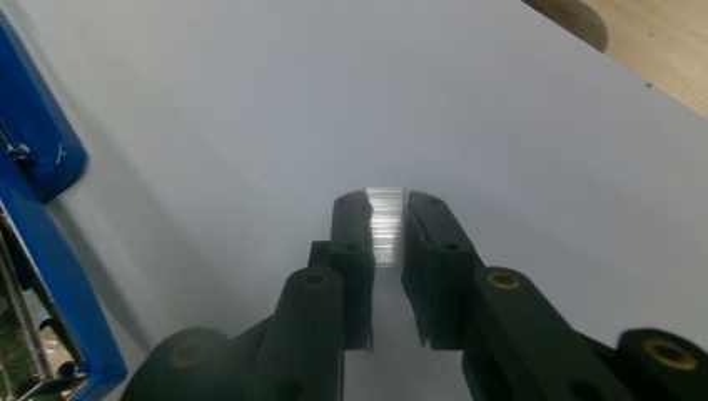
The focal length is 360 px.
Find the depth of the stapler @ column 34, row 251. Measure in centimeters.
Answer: Roughly 9.5 centimeters from the viewpoint.
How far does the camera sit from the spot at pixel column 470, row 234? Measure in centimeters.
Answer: I'd say 12.4 centimeters.
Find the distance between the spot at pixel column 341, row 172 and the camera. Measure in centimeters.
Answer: It's 13.4 centimeters away.
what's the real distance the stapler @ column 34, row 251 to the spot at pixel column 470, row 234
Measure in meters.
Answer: They're about 0.128 meters apart.
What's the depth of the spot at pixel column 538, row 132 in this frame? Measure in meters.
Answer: About 0.135 meters from the camera.
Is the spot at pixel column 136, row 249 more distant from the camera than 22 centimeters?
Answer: Nope.
